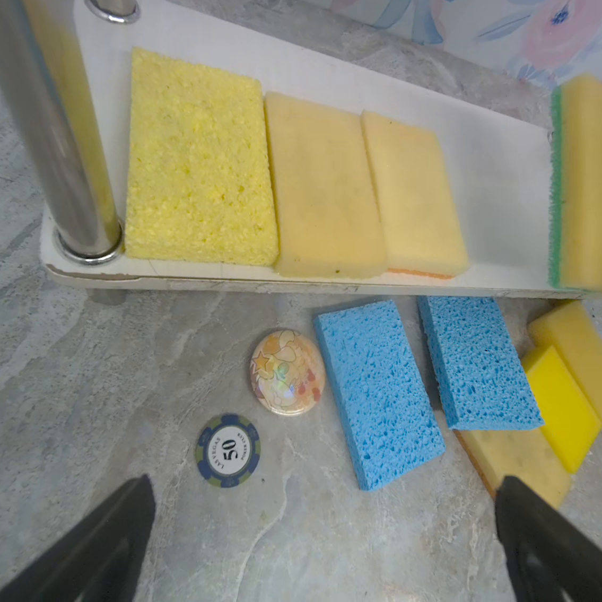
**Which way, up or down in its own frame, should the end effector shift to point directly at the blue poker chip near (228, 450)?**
down

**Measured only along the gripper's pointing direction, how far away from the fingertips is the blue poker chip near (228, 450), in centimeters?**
9.9

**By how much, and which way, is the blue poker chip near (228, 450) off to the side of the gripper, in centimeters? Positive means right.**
-5.8

